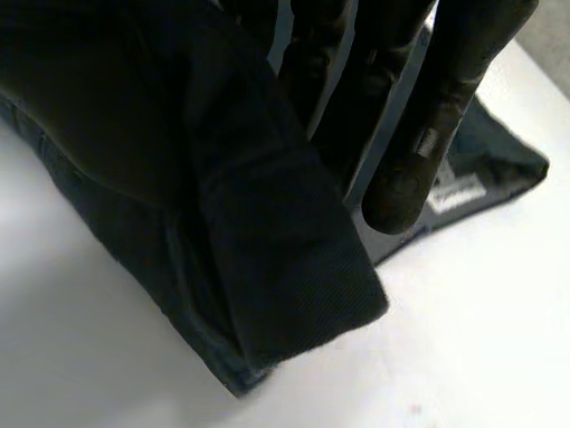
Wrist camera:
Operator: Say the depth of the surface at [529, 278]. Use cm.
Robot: 30.3 cm
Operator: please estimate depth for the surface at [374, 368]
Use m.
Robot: 0.194 m
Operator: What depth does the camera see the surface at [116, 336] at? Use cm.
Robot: 14.2 cm
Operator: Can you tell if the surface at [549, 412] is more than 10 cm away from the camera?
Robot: yes
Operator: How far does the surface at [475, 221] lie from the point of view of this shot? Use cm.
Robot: 30.4 cm
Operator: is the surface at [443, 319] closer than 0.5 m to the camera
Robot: yes
